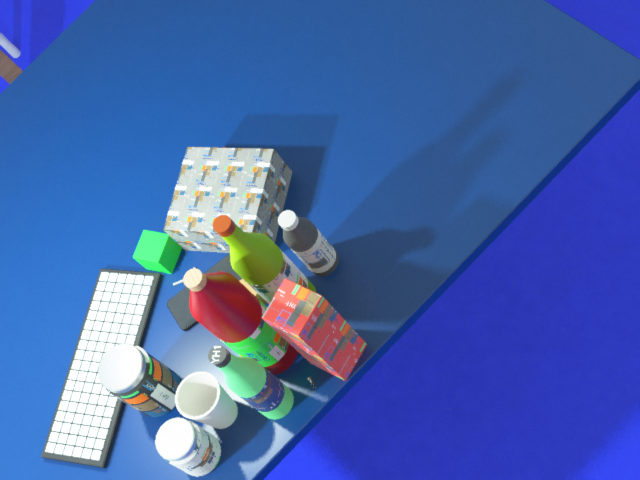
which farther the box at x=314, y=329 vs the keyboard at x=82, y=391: the keyboard
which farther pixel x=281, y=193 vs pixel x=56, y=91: pixel x=56, y=91
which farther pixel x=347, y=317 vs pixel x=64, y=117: pixel x=64, y=117
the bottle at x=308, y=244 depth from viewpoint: 1.92 m
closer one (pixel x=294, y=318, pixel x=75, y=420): pixel x=294, y=318
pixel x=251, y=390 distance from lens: 1.82 m
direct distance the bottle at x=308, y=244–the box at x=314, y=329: 0.19 m
